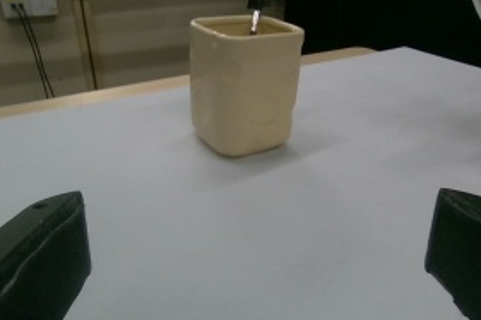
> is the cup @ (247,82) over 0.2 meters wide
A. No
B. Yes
A
